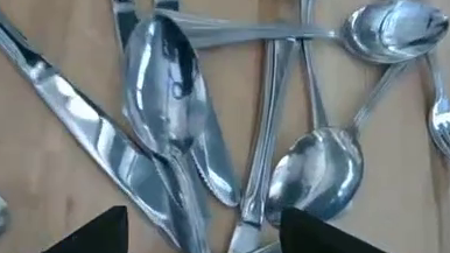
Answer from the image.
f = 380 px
(1) Is the gripper more to the left than the spoon located at column 164, row 68 is? Write 1 for yes and 0 for no.
Solution: 0
(2) you need to point at the knife located at column 81, row 114 - up or down in your camera picture?
Solution: Up
(3) Tell me whether the jaws would still fall short of the spoon located at column 164, row 68 once pushed 0.046 m along their axis. Write 1 for yes and 0 for no.
Solution: 1
